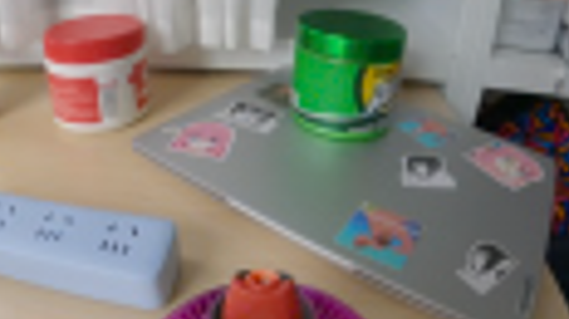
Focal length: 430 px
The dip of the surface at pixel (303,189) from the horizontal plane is 0°.
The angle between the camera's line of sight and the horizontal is 34°.
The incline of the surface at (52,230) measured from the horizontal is 3°.
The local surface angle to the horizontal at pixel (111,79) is 87°.
